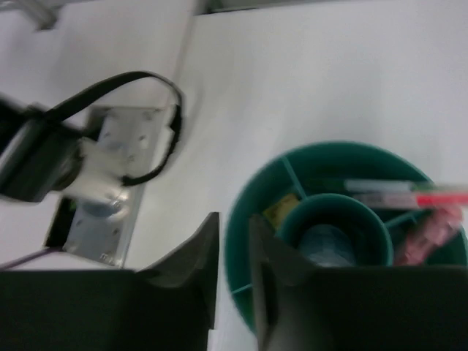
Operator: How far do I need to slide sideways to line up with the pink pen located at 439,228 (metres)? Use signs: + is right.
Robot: 0.112
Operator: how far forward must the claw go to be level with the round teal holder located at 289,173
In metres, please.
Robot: 0.062
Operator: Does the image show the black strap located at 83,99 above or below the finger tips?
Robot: above
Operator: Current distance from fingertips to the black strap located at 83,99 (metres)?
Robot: 0.187
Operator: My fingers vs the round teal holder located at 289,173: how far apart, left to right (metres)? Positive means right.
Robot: 0.041
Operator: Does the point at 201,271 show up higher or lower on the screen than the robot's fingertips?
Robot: lower
